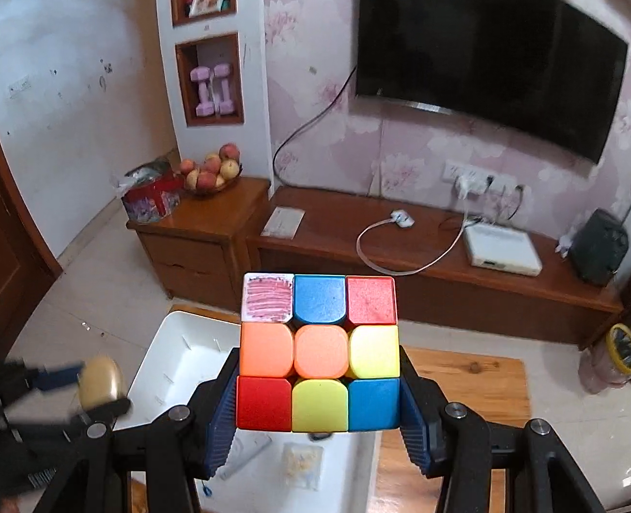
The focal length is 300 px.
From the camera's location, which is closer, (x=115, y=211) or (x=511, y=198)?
(x=511, y=198)

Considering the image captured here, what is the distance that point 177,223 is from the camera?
96.4 cm

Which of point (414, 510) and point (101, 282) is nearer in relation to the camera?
point (414, 510)

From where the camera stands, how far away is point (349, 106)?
102.7cm

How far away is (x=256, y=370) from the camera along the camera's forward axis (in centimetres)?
9.5

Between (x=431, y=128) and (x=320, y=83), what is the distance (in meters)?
0.446

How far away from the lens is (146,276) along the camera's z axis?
4.624ft

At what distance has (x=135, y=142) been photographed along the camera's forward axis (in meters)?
1.947

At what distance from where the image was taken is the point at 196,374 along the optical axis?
0.400 m

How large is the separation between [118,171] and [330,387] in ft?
7.928

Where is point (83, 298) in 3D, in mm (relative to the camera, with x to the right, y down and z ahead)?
(-1300, 209, 1288)

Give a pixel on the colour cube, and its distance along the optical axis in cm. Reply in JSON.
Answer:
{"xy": [319, 353], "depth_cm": 9.8}

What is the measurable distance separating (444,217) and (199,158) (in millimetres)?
1081

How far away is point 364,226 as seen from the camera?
112.0 centimetres

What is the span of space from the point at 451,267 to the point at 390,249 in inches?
8.83

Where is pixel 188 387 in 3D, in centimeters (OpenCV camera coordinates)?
(-18.8, 19.0, 38.3)

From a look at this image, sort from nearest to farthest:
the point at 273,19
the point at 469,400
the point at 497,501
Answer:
the point at 497,501 → the point at 469,400 → the point at 273,19

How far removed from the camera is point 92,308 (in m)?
1.240

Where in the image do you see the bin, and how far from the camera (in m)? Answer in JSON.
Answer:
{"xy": [178, 345], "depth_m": 0.405}
